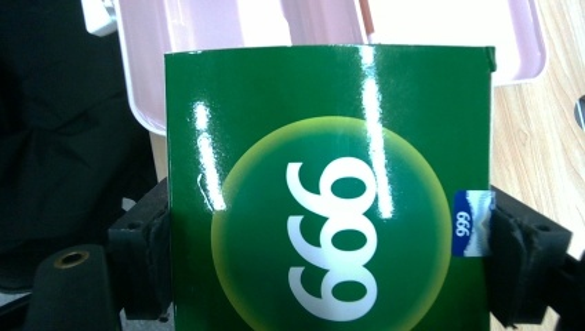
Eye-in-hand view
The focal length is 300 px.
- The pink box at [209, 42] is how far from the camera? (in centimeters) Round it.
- 32 cm
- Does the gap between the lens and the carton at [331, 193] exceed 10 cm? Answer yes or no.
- No
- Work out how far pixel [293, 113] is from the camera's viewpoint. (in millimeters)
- 69 mm
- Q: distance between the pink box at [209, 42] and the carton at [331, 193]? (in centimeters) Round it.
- 30 cm
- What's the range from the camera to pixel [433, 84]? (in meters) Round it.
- 0.07 m
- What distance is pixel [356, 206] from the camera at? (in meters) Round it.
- 0.07 m
